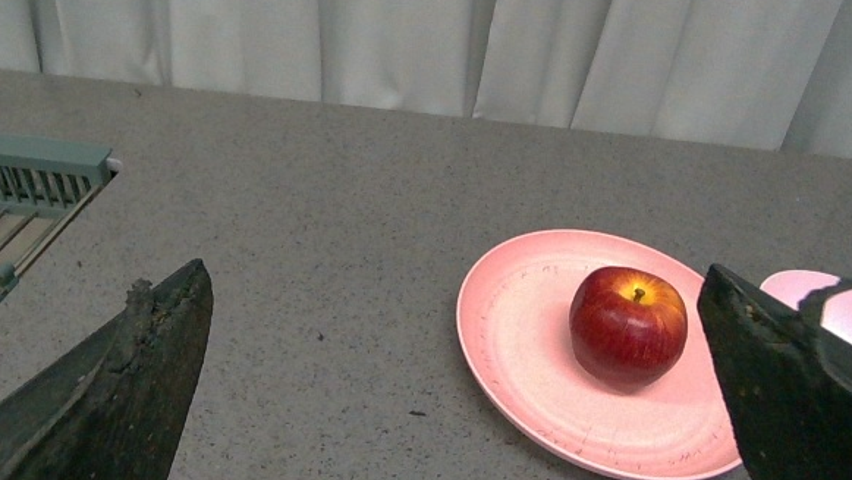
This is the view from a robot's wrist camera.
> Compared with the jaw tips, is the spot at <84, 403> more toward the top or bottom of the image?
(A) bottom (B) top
A
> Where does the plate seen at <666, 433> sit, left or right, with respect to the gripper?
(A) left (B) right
B
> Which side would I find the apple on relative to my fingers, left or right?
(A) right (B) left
A
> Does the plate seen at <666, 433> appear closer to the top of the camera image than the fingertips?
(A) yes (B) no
B
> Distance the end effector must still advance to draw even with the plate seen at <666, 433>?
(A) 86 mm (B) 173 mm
B
